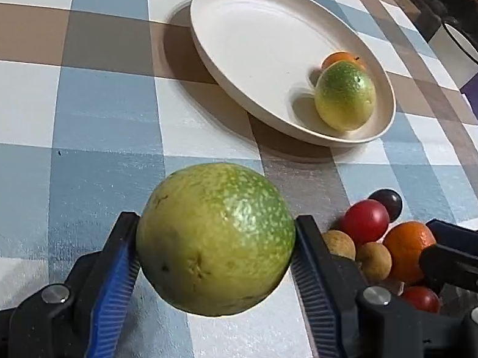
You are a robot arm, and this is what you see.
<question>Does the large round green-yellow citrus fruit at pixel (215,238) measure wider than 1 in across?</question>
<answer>Yes</answer>
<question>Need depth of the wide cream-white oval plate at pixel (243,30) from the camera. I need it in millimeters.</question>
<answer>327</answer>
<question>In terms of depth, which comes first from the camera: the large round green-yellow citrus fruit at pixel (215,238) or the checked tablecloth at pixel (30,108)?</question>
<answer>large round green-yellow citrus fruit</answer>
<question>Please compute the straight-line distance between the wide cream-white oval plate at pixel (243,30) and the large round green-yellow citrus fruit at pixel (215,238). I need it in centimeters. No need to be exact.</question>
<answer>26</answer>
